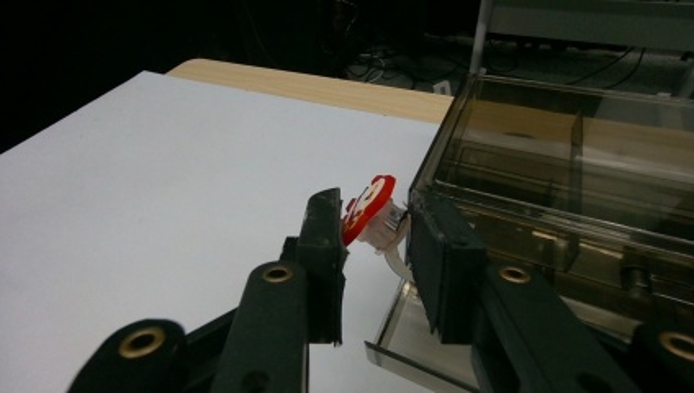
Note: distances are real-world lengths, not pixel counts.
Euclidean distance point 434,126 to point 542,338: 14.1 inches
est. distance point 501,203 to point 599,72: 84.6 inches
depth to point 321,361: 8.8 inches
camera range to point 501,203: 6.6 inches
point 599,72 depth value: 71.2 inches
farther from viewpoint point 542,338 vs point 118,239: point 118,239
Euclidean point 521,315–point 321,361: 7.6 inches
